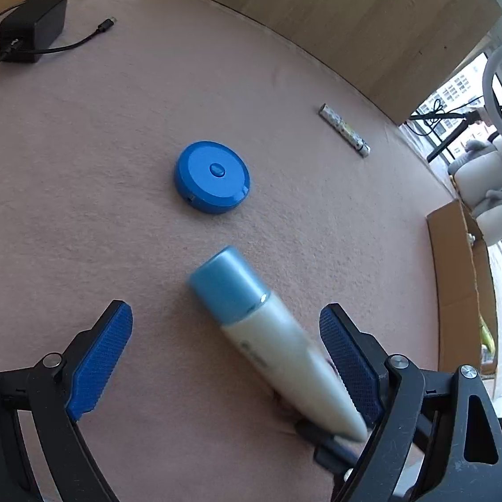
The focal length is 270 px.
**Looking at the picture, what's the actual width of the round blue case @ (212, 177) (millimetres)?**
50 millimetres

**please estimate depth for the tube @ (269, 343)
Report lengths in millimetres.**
Roughly 121 millimetres.

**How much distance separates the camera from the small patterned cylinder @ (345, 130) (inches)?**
Depth: 11.5 inches.

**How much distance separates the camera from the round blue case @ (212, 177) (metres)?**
I'd say 0.168 metres.

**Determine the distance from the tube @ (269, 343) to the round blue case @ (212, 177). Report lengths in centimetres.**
They're about 10.3 centimetres apart.

